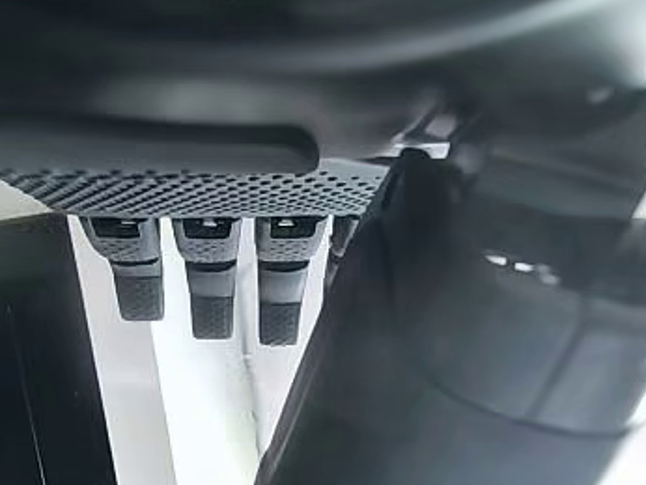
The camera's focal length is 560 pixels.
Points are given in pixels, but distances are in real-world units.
Compute the norm of the vector from the spot at (94,359) to the spot at (139,390).
=> About 1.8 inches
Depth reading at the spot at (493,187)?
=> About 2.2 inches
How far does the camera sit from the spot at (327,480)?
=> About 2.4 inches
Depth comparison between the spot at (355,415) and the spot at (94,359): which is farther?
=> The spot at (94,359)
How far is the spot at (327,480) to the spot at (355,415)?
=> About 0.3 inches
the depth at the spot at (139,390)?
=> About 12.1 inches
Which is closer to the camera if you compare the spot at (66,482) and the spot at (58,23)?
=> The spot at (58,23)
